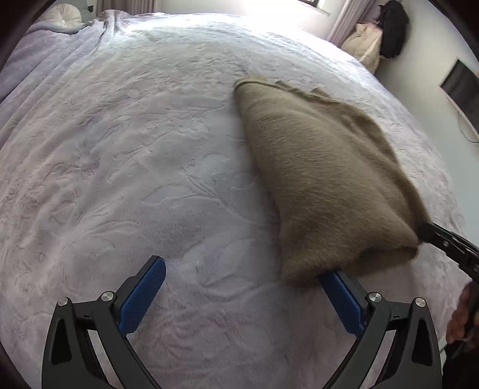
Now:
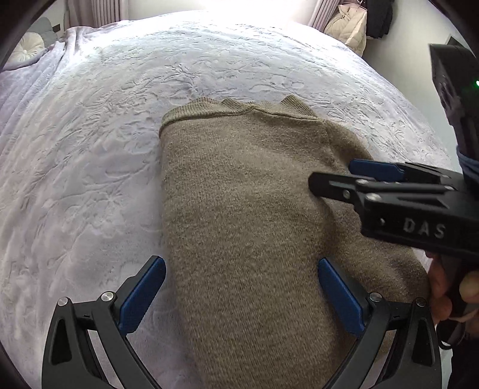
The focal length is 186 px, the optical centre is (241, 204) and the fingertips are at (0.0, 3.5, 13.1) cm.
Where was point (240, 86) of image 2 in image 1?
[281, 78]
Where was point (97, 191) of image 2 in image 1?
[180, 114]
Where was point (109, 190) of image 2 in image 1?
[193, 115]
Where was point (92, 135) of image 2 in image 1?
[169, 83]
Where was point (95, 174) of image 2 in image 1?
[178, 105]
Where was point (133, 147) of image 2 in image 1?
[210, 95]
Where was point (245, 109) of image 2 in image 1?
[292, 89]
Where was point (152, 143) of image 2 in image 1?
[225, 96]
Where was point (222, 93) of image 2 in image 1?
[270, 79]
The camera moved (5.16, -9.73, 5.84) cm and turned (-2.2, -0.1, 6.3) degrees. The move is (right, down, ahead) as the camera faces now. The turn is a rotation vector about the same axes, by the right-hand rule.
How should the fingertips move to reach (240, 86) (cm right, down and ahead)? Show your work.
Same point in image 1: (281, 78)
Lens distortion: too large to triangulate
Estimated depth ≈ 22.7 cm
Right of the camera ≈ 0.0 cm
Down from the camera ≈ -16.8 cm
Offset = (right, down, depth) − fingertips = (0.0, -16.8, 22.7) − (0.0, 3.5, 13.1) = (0.0, -20.3, 9.6) cm
Is that point where the fingertips would close? no
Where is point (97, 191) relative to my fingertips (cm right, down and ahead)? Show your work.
Same point in image 1: (180, 114)
Lens distortion: too large to triangulate
Estimated depth ≈ 13.7 cm
Right of the camera ≈ -13.6 cm
Down from the camera ≈ -1.2 cm
Offset = (right, down, depth) − fingertips = (-13.6, -1.2, 13.7) − (0.0, 3.5, 13.1) = (-13.6, -4.7, 0.6) cm
Is that point where the fingertips would close? no
